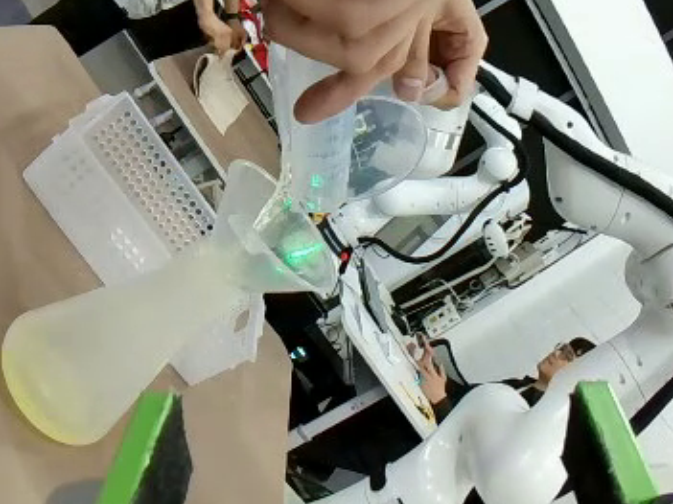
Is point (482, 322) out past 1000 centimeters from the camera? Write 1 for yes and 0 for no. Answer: 0
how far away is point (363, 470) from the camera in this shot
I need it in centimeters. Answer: 265.2 centimeters
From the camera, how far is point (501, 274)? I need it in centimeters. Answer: 511.8 centimeters
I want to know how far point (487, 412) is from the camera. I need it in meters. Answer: 0.895 meters
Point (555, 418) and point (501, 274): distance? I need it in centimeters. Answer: 440.8 centimeters
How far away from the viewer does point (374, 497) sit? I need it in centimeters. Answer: 89.5 centimeters
